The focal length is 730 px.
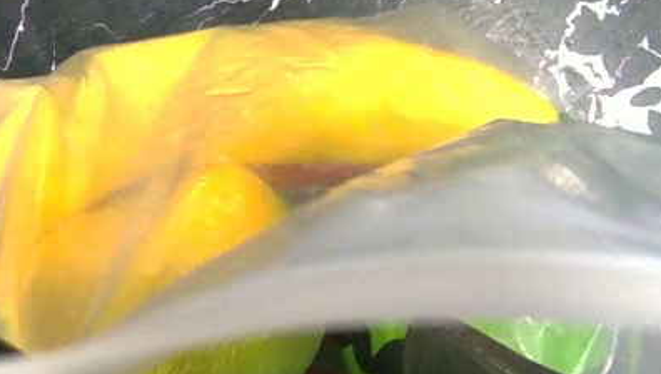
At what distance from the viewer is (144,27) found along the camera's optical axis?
27.8cm

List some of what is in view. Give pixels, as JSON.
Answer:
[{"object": "banana", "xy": [333, 92]}, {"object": "green pepper", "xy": [533, 343]}, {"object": "yellow lemon", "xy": [166, 251]}]

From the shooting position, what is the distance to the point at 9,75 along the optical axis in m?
0.28

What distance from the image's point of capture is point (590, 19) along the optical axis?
26.1 centimetres

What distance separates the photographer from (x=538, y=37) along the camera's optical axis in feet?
0.86

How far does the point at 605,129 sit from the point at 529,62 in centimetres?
3.3

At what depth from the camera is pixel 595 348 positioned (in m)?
0.26

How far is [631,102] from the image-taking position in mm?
262

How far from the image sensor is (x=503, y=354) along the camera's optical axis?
117mm

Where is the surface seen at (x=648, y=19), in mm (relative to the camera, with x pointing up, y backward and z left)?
(54, -259, -102)

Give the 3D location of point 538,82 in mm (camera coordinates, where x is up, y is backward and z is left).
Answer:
(35, -264, -69)

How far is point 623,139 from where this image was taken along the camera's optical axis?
10.32 inches
